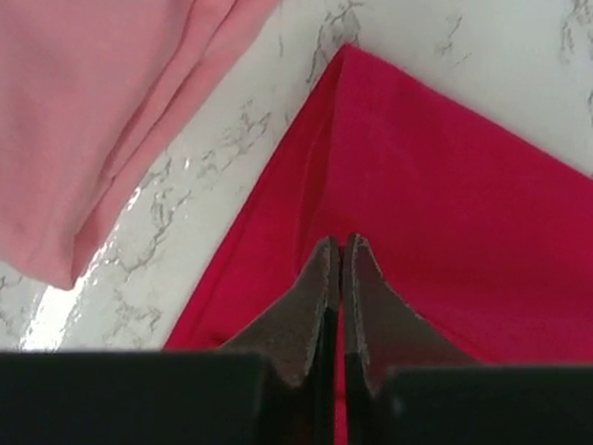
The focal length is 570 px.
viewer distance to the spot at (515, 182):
9.1 inches
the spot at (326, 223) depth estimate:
8.9 inches
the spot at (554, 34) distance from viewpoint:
8.9 inches
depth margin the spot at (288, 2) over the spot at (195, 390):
7.1 inches
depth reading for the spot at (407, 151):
8.8 inches
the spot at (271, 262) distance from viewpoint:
9.0 inches
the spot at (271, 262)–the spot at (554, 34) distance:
6.0 inches
